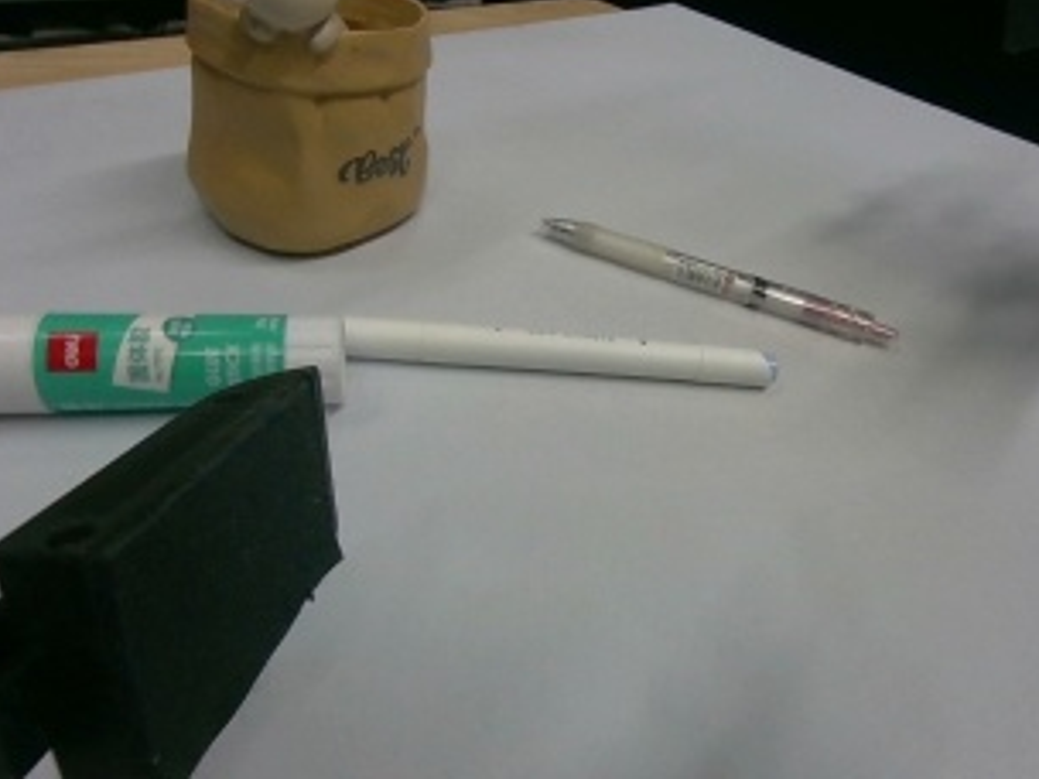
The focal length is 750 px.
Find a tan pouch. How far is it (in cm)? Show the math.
Position in the image: (305, 138)
Opposite edges: (193, 114), (422, 114)
Apparent size = 422 − 193 = 229 px
Actual size ≈ 7.5 cm
Distance = focal length × actual size ÷ apparent size = 750 × 7.5 ÷ 229 = 24.6 cm
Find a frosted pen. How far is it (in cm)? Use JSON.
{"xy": [381, 339], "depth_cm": 22.8}
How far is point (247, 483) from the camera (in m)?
0.071
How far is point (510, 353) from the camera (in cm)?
23.6
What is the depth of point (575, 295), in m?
0.281
